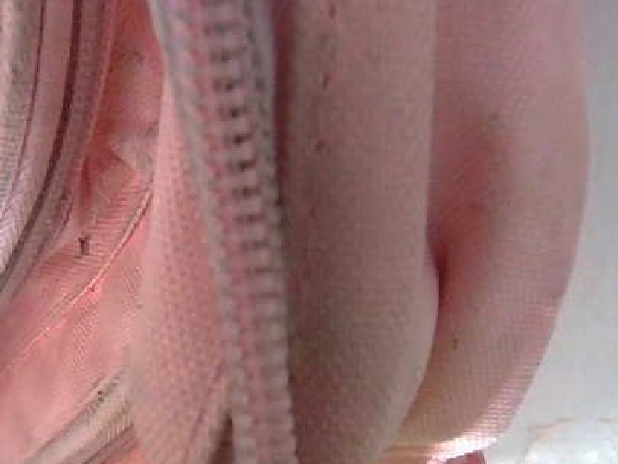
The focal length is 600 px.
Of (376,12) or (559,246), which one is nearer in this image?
(376,12)

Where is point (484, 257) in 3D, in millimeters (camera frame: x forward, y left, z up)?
(88, -25, -4)

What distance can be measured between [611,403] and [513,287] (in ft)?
0.305

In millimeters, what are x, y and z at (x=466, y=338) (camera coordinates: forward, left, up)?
(88, -23, -15)

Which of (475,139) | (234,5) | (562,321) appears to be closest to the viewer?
(234,5)

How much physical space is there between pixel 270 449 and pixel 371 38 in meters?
0.042

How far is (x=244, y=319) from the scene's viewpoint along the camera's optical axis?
0.057m

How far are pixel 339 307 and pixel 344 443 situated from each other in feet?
0.049

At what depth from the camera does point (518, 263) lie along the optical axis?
0.088 meters

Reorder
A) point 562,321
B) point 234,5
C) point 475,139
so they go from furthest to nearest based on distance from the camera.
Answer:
point 562,321 > point 475,139 > point 234,5

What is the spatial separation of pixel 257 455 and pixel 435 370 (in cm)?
4.0

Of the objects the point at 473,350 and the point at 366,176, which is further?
the point at 473,350

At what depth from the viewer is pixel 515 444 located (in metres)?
0.179

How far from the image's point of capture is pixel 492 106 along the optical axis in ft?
0.280

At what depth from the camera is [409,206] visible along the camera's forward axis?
6.6cm

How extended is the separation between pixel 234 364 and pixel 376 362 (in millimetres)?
17

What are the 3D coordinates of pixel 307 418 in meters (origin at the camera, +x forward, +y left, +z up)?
(0.063, 0.000, -0.020)

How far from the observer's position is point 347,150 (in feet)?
0.203

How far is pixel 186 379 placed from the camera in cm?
5.9

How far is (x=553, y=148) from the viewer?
89mm

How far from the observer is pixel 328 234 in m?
0.063

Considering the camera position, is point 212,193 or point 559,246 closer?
point 212,193

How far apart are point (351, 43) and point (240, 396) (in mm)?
36
